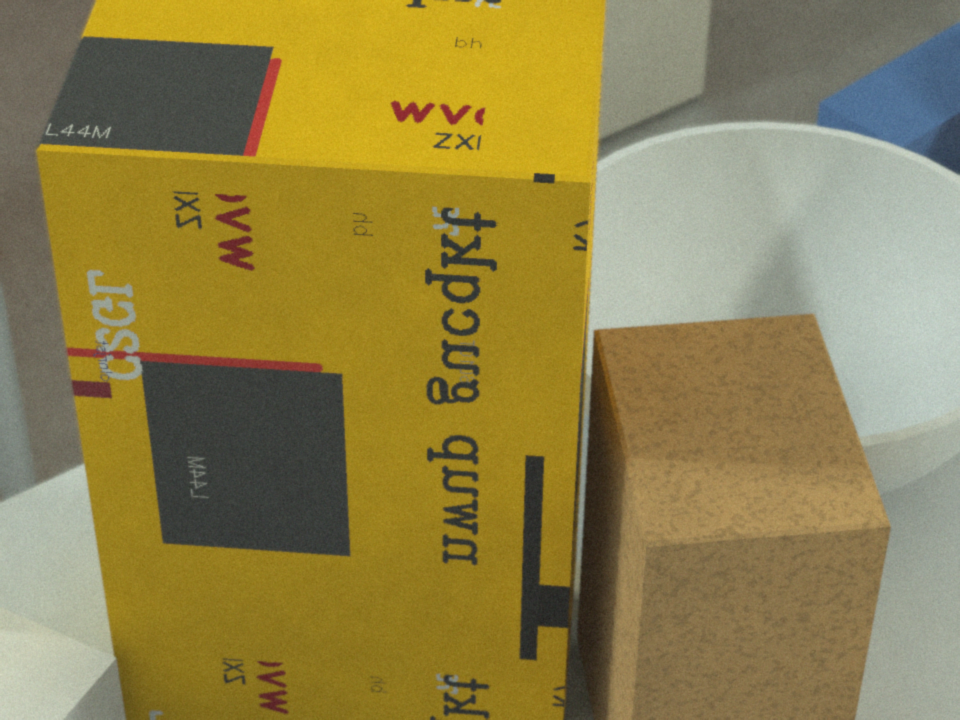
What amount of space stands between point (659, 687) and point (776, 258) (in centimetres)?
19.1

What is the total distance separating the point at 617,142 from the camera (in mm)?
2213

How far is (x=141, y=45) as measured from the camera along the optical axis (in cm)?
41.1

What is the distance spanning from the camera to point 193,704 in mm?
484

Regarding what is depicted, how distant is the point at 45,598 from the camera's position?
52.4cm

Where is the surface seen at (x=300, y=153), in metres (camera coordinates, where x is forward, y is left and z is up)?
(0.386, 0.031, 0.036)

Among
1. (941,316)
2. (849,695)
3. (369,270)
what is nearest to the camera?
(369,270)

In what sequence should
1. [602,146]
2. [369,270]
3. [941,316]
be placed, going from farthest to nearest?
[602,146] → [941,316] → [369,270]

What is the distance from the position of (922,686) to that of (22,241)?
1679mm

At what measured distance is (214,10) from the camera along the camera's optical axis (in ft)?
1.377

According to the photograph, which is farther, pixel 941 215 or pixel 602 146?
pixel 602 146

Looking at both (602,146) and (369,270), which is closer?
(369,270)

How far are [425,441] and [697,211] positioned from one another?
19.0cm

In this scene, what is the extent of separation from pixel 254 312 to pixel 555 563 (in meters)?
0.084

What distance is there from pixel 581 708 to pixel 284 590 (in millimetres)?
83

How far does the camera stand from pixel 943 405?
0.558 metres

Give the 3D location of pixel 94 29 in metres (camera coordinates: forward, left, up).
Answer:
(0.414, 0.072, 0.062)

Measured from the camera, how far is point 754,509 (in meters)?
0.414

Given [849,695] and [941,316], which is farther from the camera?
[941,316]

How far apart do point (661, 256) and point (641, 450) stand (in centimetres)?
17.3

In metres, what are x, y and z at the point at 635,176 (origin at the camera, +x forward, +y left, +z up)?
(0.581, -0.041, 0.048)

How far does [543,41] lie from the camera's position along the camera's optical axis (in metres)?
0.413

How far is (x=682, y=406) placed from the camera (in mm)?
435
